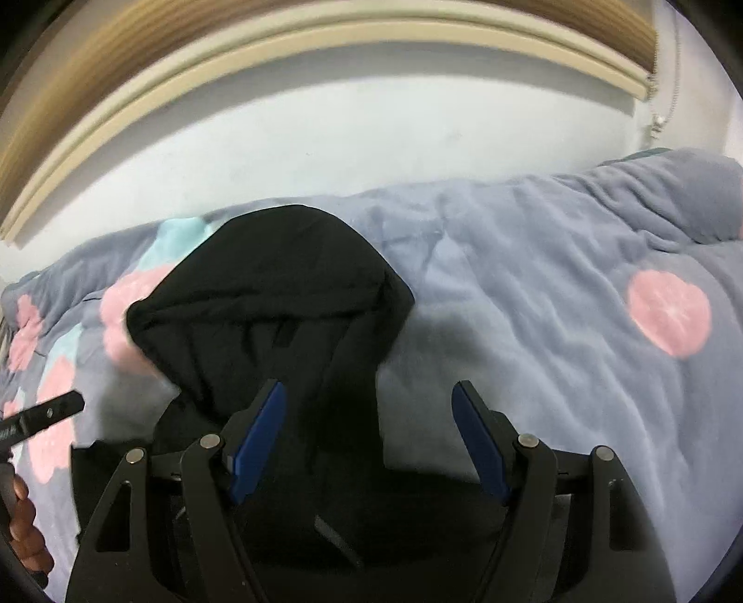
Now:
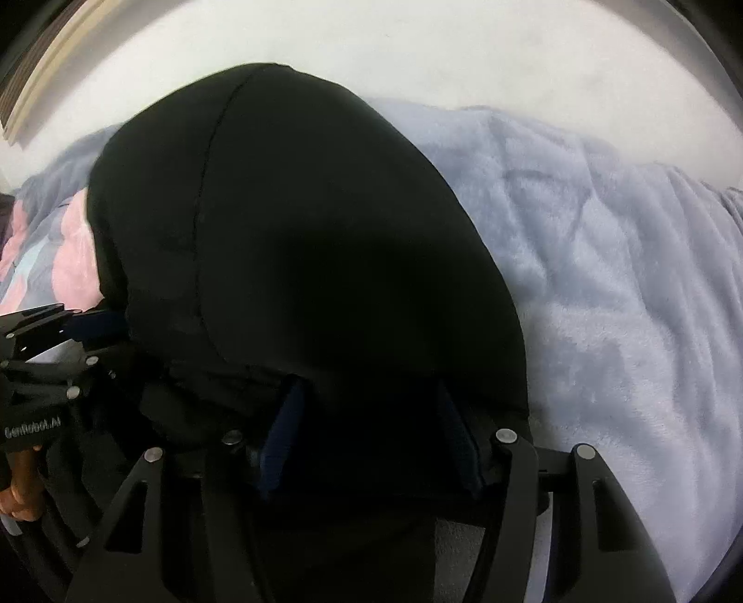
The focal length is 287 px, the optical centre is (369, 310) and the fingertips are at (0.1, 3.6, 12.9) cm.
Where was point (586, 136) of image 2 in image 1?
[448, 184]
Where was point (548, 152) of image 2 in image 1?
[408, 220]
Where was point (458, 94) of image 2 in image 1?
[362, 181]
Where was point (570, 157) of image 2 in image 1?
[424, 217]
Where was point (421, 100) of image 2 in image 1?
[340, 191]
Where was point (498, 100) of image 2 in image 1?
[389, 176]
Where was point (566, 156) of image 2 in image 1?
[421, 217]
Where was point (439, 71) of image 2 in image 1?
[346, 170]
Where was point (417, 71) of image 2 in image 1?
[333, 174]
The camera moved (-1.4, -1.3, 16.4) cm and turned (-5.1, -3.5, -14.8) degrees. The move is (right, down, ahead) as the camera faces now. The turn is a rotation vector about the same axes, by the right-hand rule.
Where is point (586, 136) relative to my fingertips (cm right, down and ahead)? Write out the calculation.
Same point in image 1: (448, 184)
Lens distortion: too large to triangulate
Depth ≈ 13.9 cm
Right of the camera ≈ 16.5 cm
Down from the camera ≈ -13.3 cm
Offset = (right, down, depth) − fingertips = (16.5, -13.3, 13.9) − (0.1, 3.6, 12.9) = (16.4, -16.9, 1.0) cm
If I closed now, would that point be between the fingertips? no
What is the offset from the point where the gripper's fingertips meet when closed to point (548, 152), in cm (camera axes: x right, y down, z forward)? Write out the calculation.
Same point in image 1: (408, 220)
Lens distortion: too large to triangulate
Depth ≈ 12.9 cm
Right of the camera ≈ 10.9 cm
Down from the camera ≈ -9.6 cm
Offset = (right, down, depth) − fingertips = (10.9, -9.6, 12.9) − (0.1, 3.6, 12.9) = (10.8, -13.2, 0.0) cm
If I closed now, would that point be between the fingertips? no
